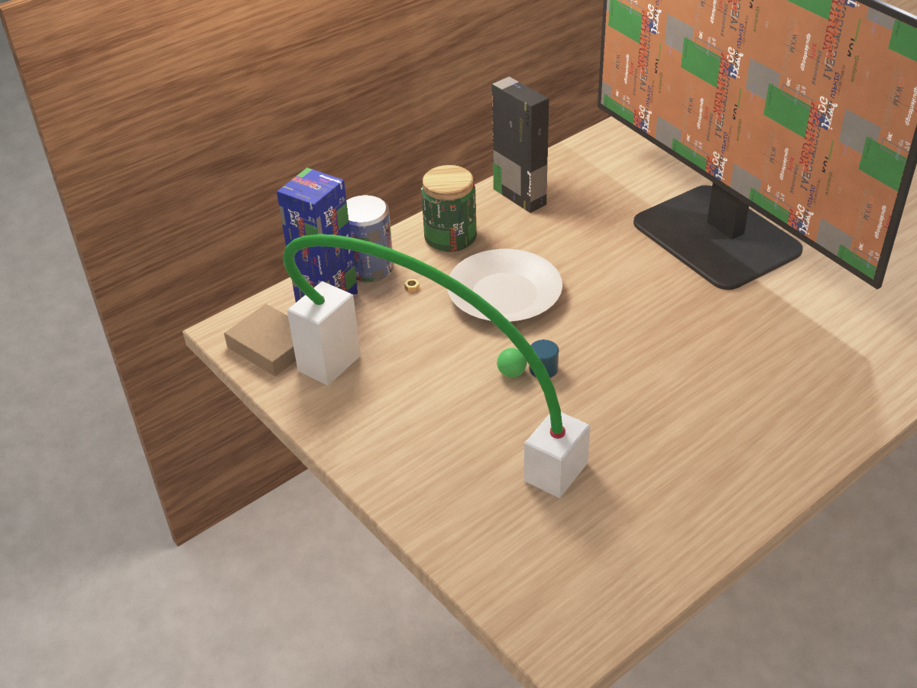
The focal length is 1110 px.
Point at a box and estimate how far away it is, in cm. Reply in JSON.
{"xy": [264, 339], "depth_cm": 151.3}
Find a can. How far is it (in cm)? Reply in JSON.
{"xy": [371, 228], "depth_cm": 157.5}
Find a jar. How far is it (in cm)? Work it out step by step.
Position in the image: (448, 208)
Opposite edges: (446, 165), (452, 250)
Size in pixels = sqrt((452 - 446)^2 + (250 - 165)^2) = 85 px
Physical size ≈ 12.8 cm
Distance from the camera = focal length * physical size / size in pixels = 1110 * 12.8 / 85 = 167.2 cm
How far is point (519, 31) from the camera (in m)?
2.192
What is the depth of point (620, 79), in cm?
173.6
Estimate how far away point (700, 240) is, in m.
1.675
